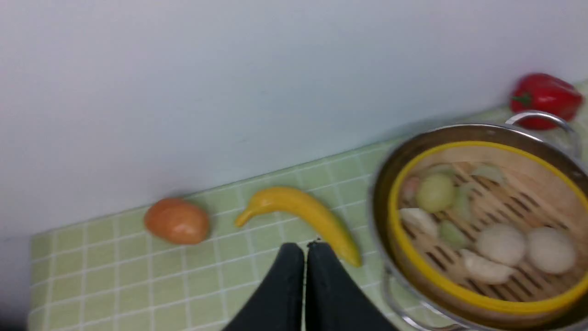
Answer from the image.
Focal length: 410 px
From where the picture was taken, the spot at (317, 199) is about 567 millimeters away.
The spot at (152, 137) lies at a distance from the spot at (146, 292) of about 198 millimeters.
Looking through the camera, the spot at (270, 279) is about 93 millimeters away.
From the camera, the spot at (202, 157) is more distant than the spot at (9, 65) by 159 millimeters.
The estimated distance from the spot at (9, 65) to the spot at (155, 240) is 278 millimeters.
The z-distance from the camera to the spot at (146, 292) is 521 millimeters.
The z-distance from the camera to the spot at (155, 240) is 563 millimeters.
